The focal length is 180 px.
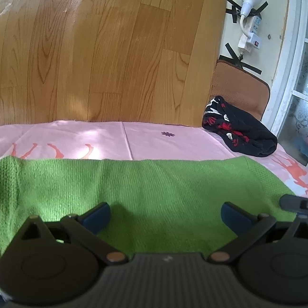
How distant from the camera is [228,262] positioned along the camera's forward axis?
5.3 centimetres

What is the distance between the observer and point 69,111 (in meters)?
0.42

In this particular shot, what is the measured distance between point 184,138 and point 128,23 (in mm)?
341

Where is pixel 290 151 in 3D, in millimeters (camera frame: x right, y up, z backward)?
(602, 20, -612)

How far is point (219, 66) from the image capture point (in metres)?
0.49

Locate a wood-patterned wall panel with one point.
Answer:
[92, 59]

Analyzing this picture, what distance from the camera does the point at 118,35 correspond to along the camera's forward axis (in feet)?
1.21

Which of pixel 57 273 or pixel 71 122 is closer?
pixel 57 273

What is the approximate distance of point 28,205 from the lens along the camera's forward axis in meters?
0.13

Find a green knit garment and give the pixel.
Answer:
(154,189)

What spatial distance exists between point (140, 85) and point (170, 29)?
7.36 inches

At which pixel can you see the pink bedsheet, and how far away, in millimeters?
(163,140), 406 millimeters

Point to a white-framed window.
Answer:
[305,95]

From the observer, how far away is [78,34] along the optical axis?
33.3 centimetres

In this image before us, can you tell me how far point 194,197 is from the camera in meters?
0.18

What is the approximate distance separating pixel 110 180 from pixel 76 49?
371 millimetres

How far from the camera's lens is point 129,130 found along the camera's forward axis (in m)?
0.43

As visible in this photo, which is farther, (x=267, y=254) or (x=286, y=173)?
(x=286, y=173)

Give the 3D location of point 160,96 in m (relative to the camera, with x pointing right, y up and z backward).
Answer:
(0.017, 0.166, -0.491)

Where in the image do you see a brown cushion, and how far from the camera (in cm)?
[242,90], 56.4 cm

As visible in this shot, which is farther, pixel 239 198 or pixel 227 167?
pixel 227 167

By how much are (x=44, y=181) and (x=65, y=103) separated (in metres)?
0.33
